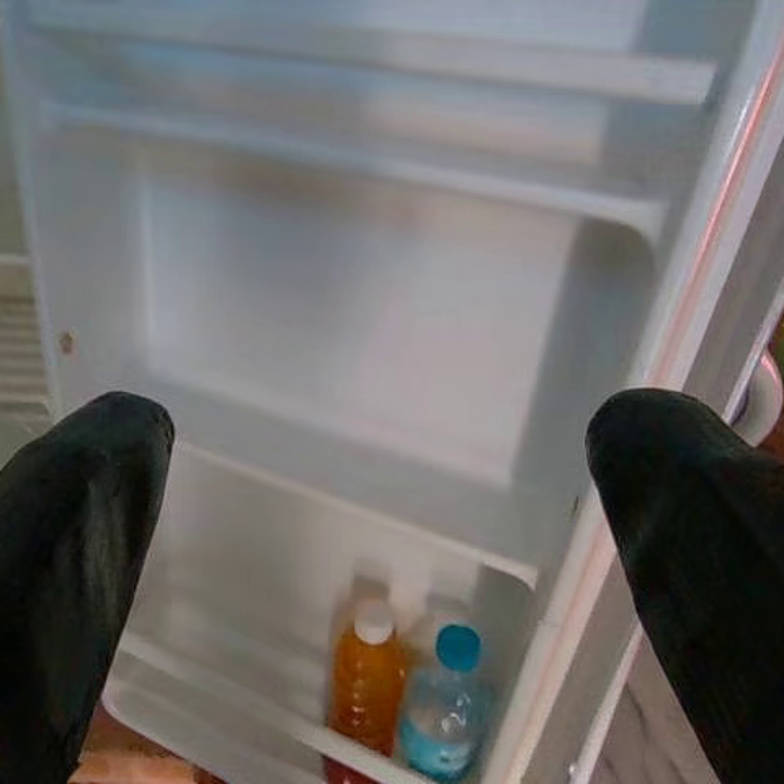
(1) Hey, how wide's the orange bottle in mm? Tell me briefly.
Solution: Something like 56mm.
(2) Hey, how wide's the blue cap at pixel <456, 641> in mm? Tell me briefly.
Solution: Something like 29mm.
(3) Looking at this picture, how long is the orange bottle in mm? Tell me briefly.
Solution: I'd guess 105mm.
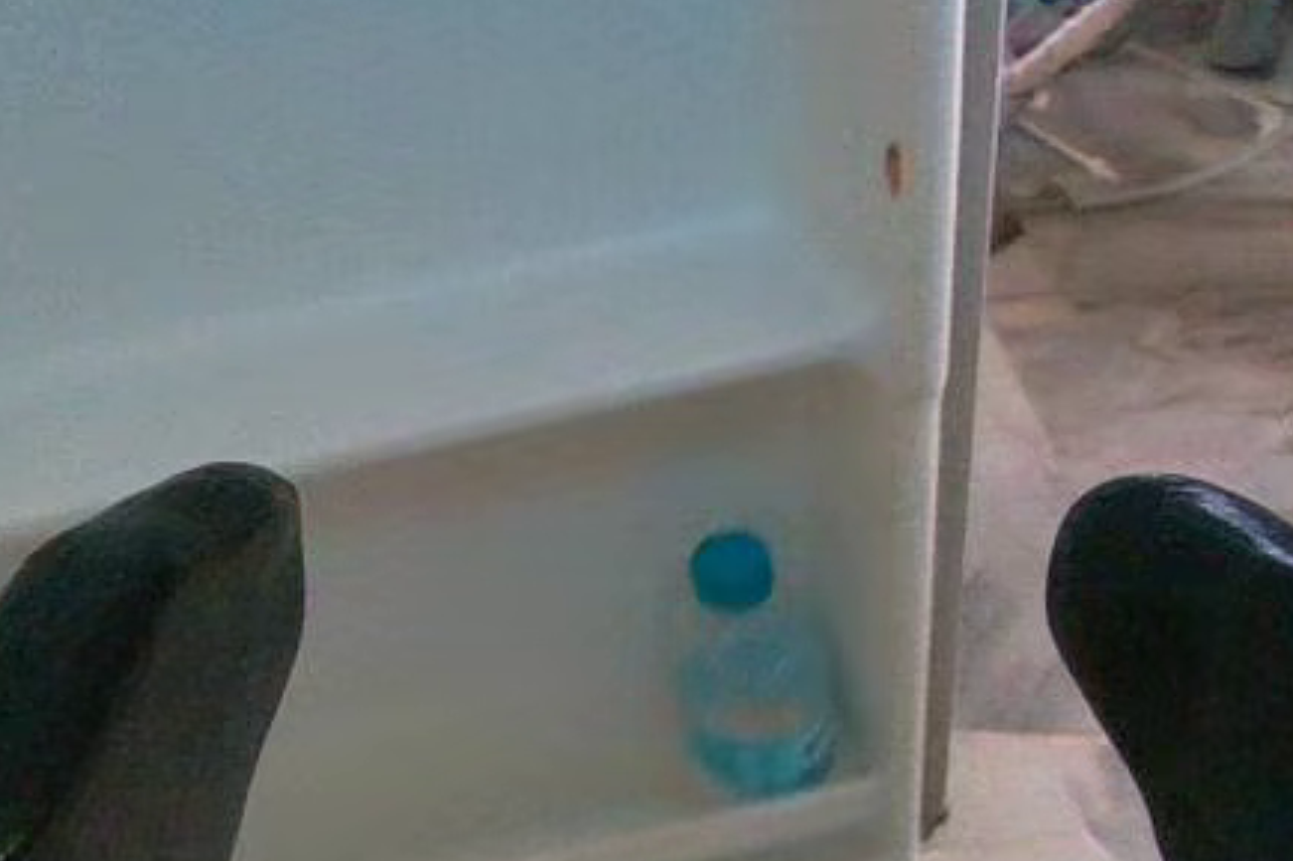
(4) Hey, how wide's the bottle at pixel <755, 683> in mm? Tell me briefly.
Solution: Something like 57mm.
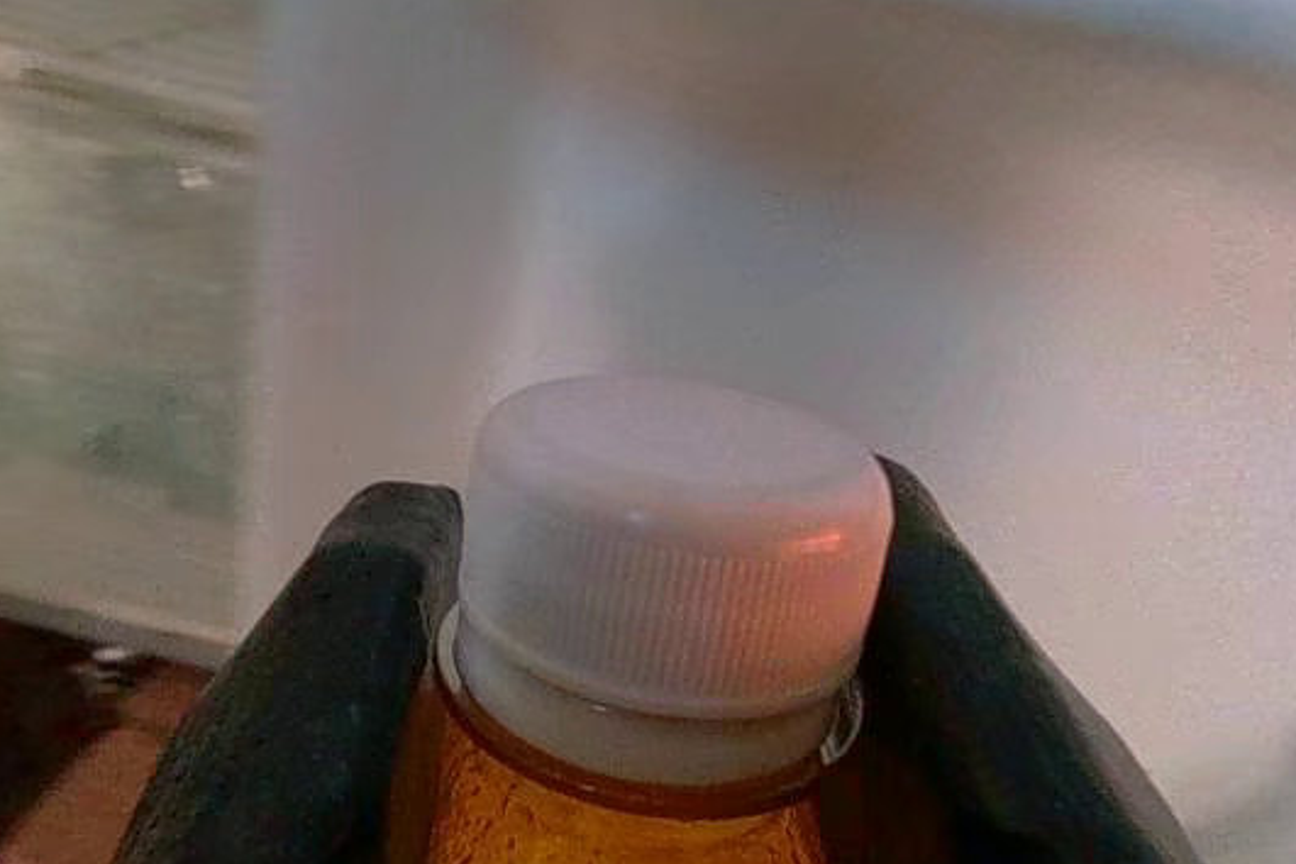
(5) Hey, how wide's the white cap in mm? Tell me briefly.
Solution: Something like 27mm.
